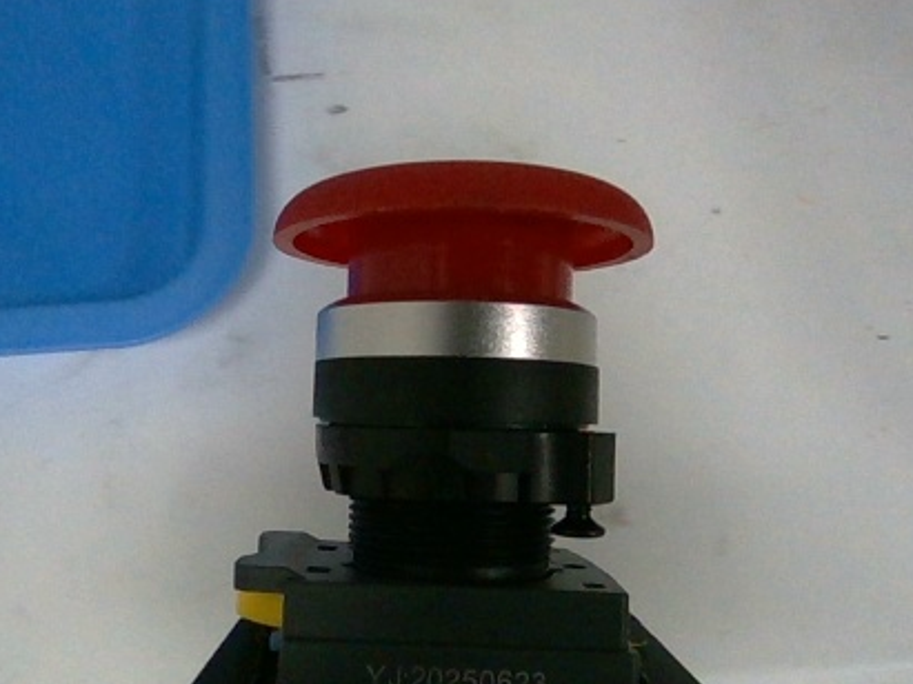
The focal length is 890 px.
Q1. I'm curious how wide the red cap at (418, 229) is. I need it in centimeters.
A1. Around 1.2 centimeters, I'd say.

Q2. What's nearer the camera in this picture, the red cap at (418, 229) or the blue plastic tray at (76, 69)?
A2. The red cap is closer to the camera.

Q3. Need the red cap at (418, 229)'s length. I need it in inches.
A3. It's about 1.4 inches long.

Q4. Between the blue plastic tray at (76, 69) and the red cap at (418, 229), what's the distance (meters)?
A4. They're about 0.260 meters apart.

